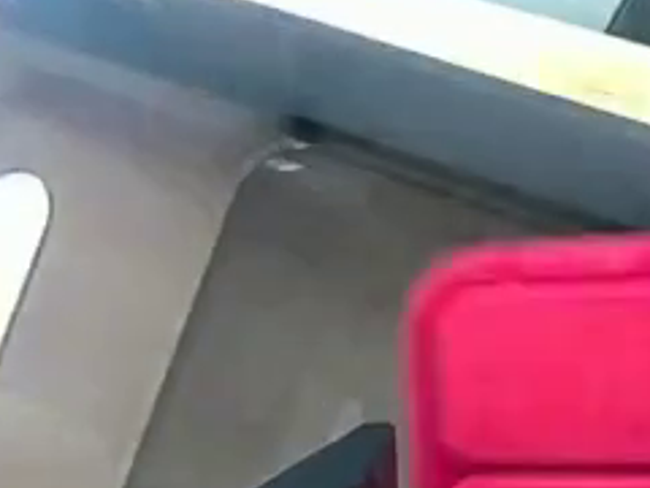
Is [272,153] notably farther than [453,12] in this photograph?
Yes

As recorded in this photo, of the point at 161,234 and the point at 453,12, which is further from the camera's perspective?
the point at 161,234

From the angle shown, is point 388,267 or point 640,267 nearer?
point 640,267

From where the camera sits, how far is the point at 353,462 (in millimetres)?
93

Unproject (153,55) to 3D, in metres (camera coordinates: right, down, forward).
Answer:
(-0.029, -0.033, 0.173)

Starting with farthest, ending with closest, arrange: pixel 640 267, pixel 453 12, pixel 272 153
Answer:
pixel 272 153
pixel 453 12
pixel 640 267

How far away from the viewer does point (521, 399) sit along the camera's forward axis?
9.4 centimetres

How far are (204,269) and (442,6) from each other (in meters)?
0.092

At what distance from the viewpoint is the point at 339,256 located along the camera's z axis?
0.758ft

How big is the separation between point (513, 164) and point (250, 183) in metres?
0.083

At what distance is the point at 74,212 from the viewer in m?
0.267

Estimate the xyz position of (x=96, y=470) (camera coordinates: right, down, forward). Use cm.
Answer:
(-5.9, 6.0, 25.0)

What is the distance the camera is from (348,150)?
23.2cm

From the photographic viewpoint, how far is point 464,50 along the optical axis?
216 millimetres

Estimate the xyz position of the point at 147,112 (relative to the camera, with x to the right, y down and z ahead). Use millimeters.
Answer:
(-46, -35, 262)

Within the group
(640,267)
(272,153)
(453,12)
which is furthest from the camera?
(272,153)

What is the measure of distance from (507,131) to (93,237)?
132 millimetres

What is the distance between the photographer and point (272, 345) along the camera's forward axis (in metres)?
0.235

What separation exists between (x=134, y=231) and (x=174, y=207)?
0.53 inches

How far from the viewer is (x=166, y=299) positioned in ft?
0.818

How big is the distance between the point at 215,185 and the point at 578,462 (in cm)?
17.1

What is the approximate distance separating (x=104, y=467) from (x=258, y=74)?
0.428ft

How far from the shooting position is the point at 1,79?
185 millimetres
